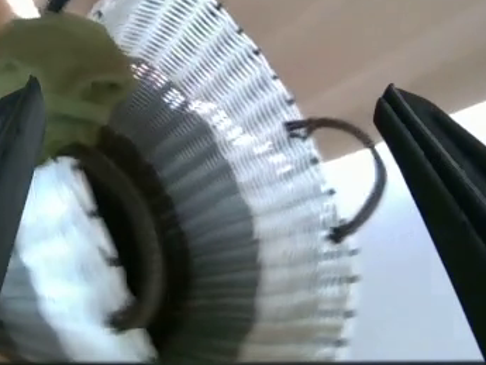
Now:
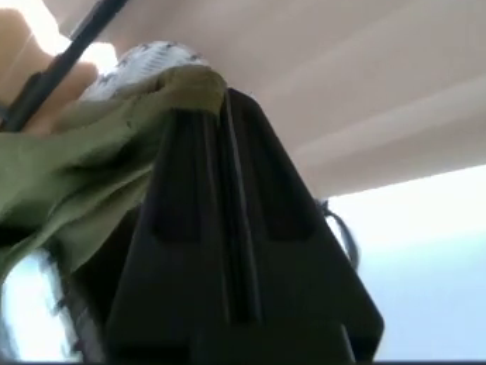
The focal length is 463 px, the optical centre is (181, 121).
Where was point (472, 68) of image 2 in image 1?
[453, 2]
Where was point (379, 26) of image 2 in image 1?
out of view
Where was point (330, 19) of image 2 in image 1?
out of view
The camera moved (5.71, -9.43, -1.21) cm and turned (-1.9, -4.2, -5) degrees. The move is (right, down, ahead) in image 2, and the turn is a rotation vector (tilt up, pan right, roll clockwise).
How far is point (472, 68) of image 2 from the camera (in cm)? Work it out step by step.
Same point in image 1: (453, 2)
Lens distortion: small
Without the rotation = (453, 2) rotated by (1.9, 4.2, 5) degrees = (514, 6)
Parallax in y = 6 - 68 = -62 px
Pixels from centre = 6 - 121 = -115 px
Depth = (focal length * move down - pixels from centre * move ahead) / parallax = (463 * (-9.43) - (-115) * (-1.21)) / (-62) = (-4366.09 - 139.15) / (-62) = -4505.24 / (-62) = 72.7 cm
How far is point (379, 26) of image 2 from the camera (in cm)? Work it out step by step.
Same point in image 1: out of view, so can't triangulate
Estimated depth ≈ 69.7 cm
